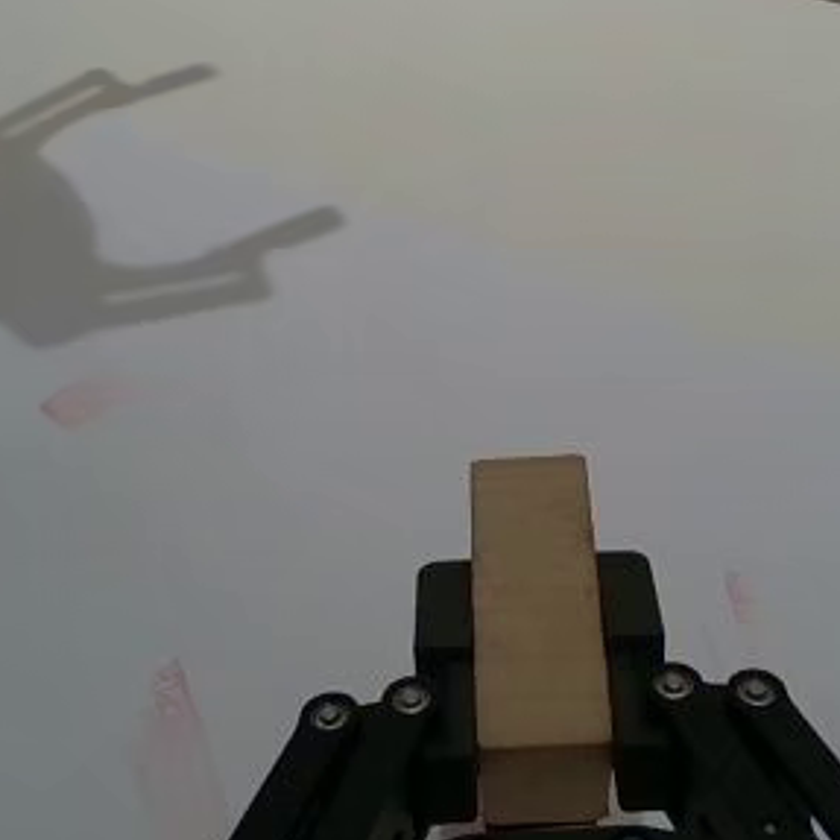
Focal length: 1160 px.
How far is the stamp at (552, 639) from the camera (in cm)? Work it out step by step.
Real size: about 1.8 cm
Opposite edges: (473, 642), (608, 638)
Size in the image = sqrt((608 - 473)^2 + (642 - 638)^2) = 135 px
Depth = focal length * real size / size in the image = 1160 * 1.8 / 135 = 15.5 cm
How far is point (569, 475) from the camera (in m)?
0.165
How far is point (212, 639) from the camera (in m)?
0.219
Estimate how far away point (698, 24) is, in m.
0.392
